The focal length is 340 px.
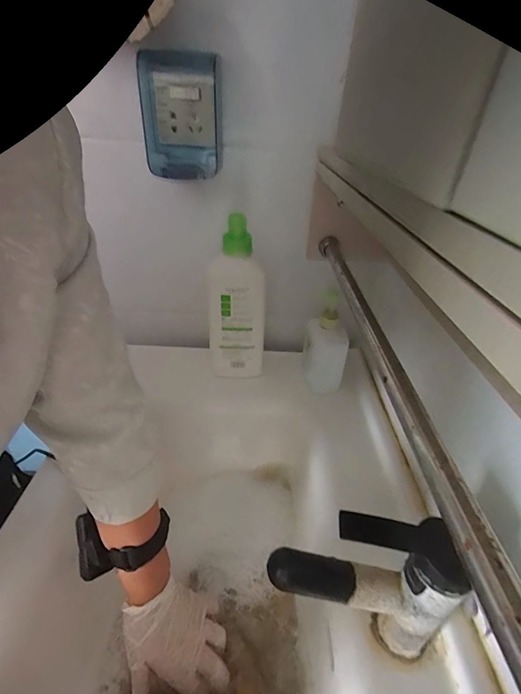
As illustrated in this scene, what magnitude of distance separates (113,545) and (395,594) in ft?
0.920

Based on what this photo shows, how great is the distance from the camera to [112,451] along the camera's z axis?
329mm

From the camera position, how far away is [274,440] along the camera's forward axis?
57.4 cm

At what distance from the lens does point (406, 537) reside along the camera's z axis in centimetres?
23.2

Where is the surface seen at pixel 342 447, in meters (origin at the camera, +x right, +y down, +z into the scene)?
(0.127, 0.155, 0.522)

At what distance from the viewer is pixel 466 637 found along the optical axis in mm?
306

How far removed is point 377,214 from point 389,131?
0.046m

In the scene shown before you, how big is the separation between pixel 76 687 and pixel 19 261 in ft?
1.448

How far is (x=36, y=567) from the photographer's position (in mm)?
408

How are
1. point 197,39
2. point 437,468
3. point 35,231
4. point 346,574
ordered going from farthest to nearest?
point 197,39
point 346,574
point 35,231
point 437,468

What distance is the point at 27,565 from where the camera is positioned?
40.5 centimetres

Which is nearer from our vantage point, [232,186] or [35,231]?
[35,231]

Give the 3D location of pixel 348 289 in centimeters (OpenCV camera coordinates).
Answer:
(9.7, -6.3, 37.2)

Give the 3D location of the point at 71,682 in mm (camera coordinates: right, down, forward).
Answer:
(-200, 356, 358)

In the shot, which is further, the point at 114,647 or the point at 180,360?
the point at 180,360

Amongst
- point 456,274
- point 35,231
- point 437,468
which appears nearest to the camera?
point 456,274

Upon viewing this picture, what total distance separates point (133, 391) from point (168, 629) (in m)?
0.272

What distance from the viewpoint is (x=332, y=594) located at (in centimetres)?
24.9

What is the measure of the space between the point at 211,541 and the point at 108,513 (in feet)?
0.656

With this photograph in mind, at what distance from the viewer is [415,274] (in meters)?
0.158

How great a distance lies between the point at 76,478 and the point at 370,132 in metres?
0.390

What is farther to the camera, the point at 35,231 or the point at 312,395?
the point at 312,395

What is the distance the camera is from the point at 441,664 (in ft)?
0.998
